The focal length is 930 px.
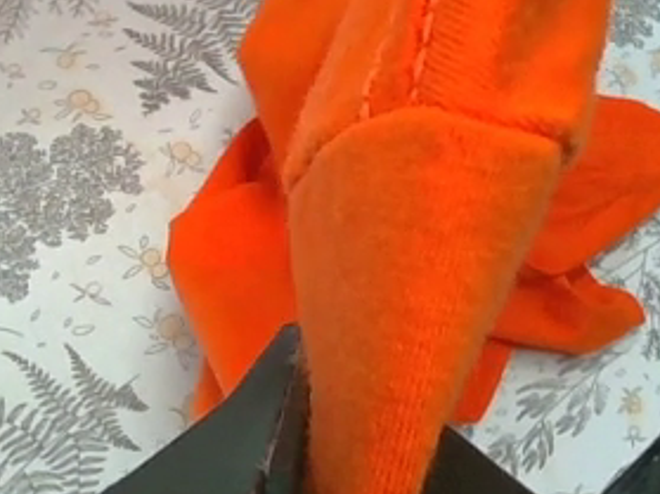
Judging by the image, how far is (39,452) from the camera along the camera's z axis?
1.379 ft

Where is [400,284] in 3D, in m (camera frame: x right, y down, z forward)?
(0.006, 0.003, 0.083)

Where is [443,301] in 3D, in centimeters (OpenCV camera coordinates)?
(1.0, 0.5, 8.3)

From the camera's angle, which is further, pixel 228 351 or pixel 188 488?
pixel 228 351

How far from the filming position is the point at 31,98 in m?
0.48

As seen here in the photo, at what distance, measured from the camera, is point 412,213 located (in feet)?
0.27

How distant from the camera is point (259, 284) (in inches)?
16.34

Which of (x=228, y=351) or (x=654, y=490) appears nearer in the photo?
(x=228, y=351)

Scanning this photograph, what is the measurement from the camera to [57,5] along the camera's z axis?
50.3 centimetres

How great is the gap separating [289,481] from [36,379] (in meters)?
0.36

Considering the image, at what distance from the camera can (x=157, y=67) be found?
500 mm

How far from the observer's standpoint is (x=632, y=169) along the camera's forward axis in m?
0.51

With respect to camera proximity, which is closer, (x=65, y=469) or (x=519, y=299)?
(x=65, y=469)

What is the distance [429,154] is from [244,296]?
1.098 ft

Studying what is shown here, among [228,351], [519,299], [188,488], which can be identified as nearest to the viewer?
[188,488]

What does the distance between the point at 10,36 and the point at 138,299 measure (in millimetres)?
161

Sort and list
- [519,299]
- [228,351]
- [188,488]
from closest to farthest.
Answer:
[188,488] < [228,351] < [519,299]

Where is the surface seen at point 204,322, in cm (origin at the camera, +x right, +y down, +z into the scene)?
(-5.5, 3.3, 40.8)

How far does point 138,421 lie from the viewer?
0.43m

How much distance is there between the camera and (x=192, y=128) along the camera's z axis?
49.1 cm

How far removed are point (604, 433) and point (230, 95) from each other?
26.4 cm

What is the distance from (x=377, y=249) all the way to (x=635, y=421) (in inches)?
16.93

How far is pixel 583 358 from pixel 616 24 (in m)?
0.22
